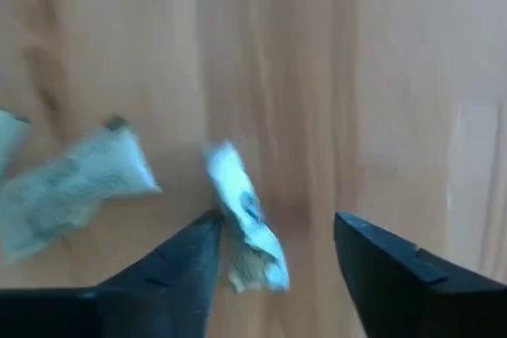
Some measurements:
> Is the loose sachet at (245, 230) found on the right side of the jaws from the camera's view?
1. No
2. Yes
1. No
